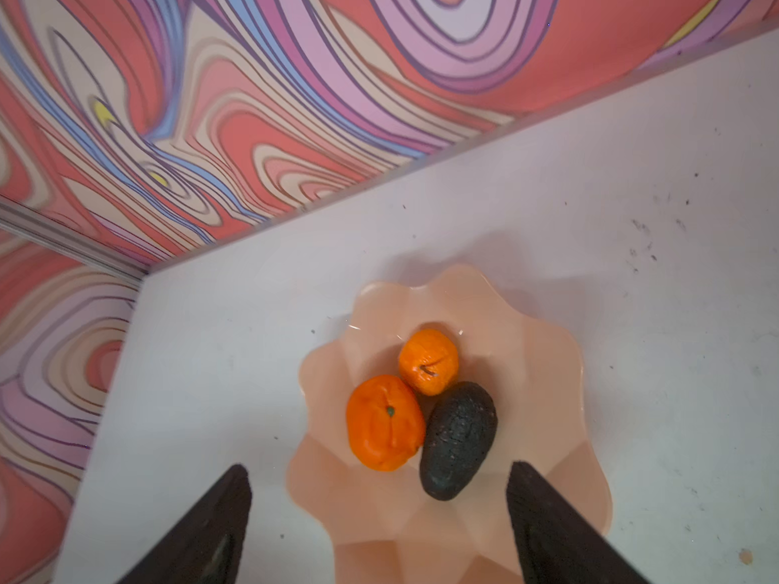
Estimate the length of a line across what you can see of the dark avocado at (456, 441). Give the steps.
Actual size ≈ 4.8 cm
Opposite edges: (426, 431), (488, 452)
Size in the image = √((488 − 426)² + (452 − 431)²) = 65 px
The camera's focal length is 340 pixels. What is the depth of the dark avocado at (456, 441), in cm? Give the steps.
Depth = focal length × actual size / size in the image = 340 × 4.8 / 65 = 25.1 cm
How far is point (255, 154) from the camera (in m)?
0.49
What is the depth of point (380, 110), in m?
0.43
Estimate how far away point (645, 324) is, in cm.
27.4
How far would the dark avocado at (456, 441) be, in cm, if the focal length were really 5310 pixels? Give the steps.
Depth = focal length × actual size / size in the image = 5310 × 4.8 / 65 = 392.1 cm
